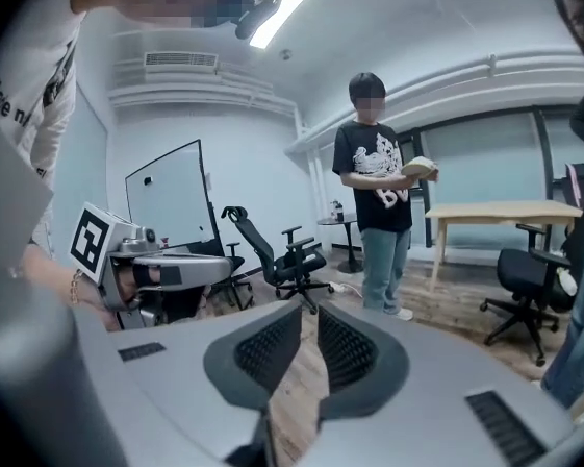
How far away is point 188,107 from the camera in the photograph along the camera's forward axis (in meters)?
1.79

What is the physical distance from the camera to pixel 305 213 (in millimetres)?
3080

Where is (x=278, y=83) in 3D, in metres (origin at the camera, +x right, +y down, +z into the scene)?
(-0.291, -2.507, 2.024)

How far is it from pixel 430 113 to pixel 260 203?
2.70m

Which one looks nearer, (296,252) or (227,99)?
(296,252)

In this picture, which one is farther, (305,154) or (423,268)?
(305,154)

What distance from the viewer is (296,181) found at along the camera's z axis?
291.9 centimetres

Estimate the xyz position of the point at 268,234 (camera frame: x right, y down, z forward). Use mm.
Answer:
(-408, 11, 2674)

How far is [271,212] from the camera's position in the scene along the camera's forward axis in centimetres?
267.6

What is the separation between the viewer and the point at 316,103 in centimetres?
225.6

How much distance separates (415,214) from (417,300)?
1.38 meters

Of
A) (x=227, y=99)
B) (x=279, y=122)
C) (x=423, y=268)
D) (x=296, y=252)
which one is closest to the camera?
(x=296, y=252)

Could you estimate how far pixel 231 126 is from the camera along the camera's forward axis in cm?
219.0

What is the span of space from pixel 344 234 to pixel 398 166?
216.3 cm

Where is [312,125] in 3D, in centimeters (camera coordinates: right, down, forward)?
(34.9, -197.0, 248.9)

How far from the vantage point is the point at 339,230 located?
285.7 centimetres

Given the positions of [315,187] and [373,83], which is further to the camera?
[315,187]

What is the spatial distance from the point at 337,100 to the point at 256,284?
3.07 m

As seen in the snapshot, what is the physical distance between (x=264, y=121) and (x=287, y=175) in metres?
1.10

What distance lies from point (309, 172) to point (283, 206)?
976mm

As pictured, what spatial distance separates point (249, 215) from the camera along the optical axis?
248.1 cm

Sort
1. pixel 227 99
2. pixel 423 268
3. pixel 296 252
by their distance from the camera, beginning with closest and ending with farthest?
pixel 296 252
pixel 423 268
pixel 227 99

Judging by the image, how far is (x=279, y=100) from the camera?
2076 millimetres
